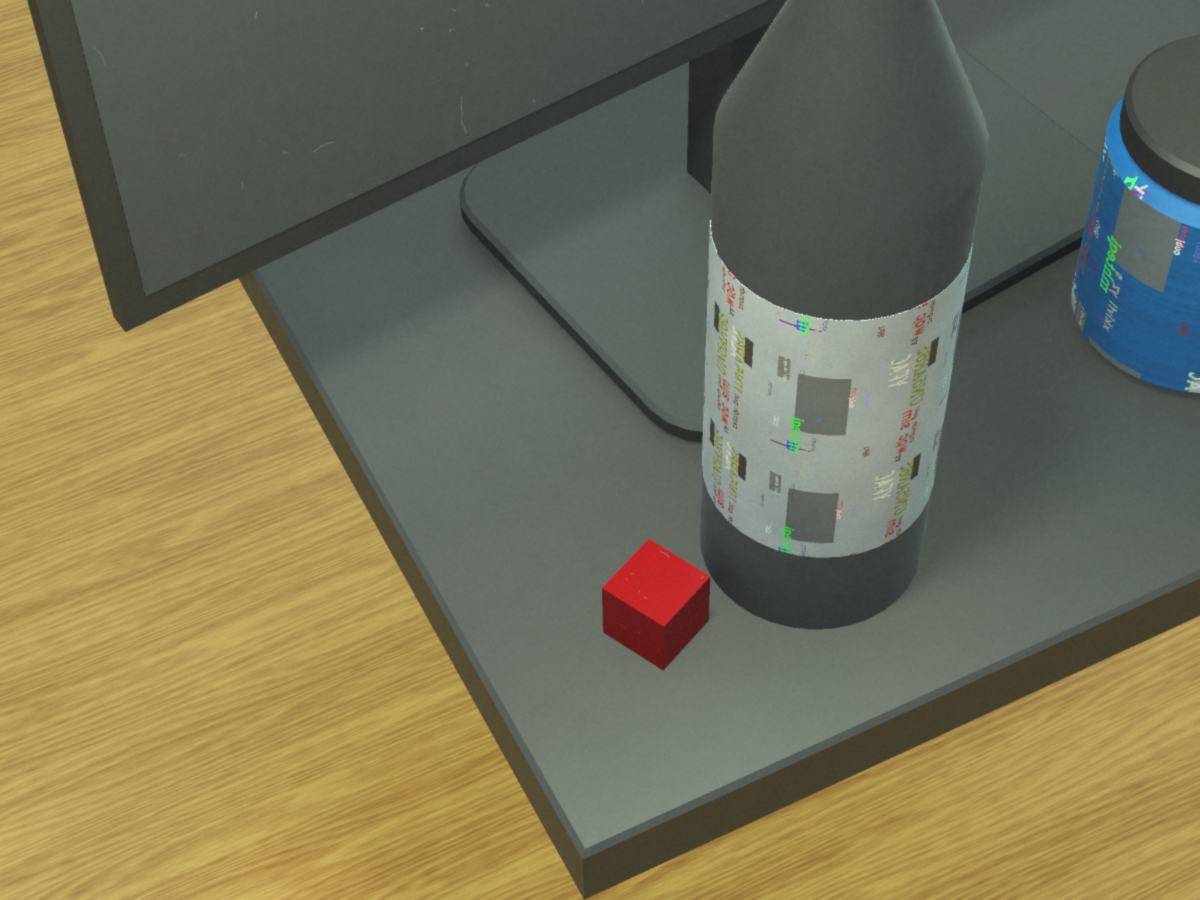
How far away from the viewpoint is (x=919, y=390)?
0.640 m

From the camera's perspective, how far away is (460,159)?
712 millimetres

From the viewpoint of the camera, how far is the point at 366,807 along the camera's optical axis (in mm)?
1521

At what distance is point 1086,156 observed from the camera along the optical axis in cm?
85.0

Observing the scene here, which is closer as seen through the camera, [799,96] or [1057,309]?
[799,96]

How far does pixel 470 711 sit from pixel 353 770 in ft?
0.311

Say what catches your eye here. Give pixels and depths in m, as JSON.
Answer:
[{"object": "monitor", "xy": [439, 91], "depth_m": 0.685}]

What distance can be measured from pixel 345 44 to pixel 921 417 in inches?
8.10

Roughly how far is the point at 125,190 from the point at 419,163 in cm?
10.6

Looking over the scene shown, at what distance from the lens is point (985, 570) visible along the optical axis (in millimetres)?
735

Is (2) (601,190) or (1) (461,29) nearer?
(1) (461,29)

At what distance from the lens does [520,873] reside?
4.875 feet

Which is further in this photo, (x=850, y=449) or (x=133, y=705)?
(x=133, y=705)

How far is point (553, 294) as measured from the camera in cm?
80.7

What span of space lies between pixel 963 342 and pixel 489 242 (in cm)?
18.3

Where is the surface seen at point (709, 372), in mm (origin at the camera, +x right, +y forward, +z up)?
(34, 667, 24)

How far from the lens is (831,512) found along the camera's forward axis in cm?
67.2

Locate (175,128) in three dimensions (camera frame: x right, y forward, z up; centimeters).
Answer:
(-12.3, 63.0, 9.3)
